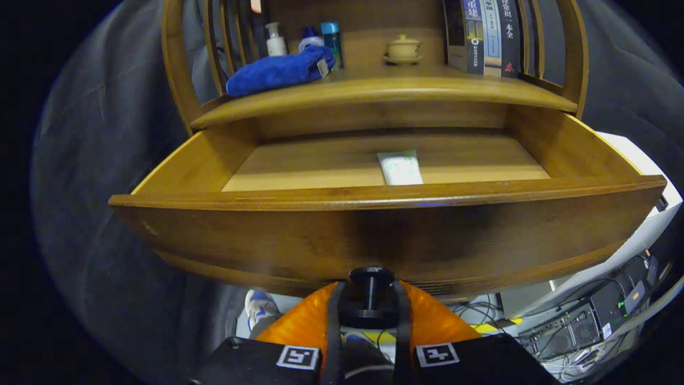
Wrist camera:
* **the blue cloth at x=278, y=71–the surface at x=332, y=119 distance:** 5.7 inches
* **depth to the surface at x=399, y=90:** 9.0 inches
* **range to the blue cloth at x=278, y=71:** 12.8 inches
